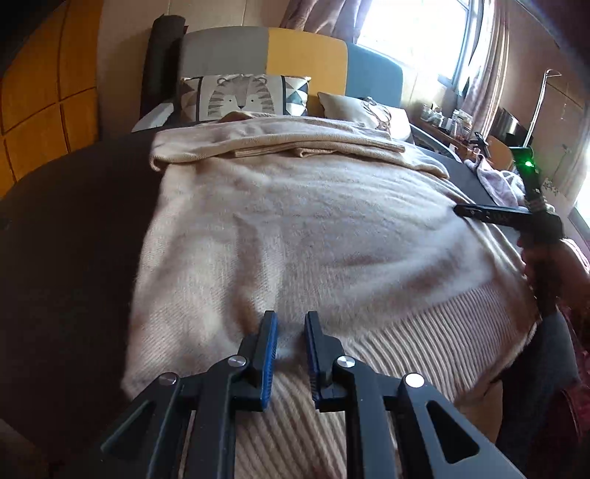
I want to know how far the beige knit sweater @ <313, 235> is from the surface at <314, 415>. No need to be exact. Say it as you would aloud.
Twelve centimetres
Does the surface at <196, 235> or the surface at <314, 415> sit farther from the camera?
The surface at <196, 235>
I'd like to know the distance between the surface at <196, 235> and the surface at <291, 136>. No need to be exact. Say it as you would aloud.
Eighteen centimetres
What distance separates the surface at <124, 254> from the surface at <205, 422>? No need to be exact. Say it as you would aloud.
Sixteen centimetres
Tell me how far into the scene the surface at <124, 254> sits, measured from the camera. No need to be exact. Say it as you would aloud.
Fifteen centimetres
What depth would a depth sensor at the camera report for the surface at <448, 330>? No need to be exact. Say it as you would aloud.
Twelve centimetres
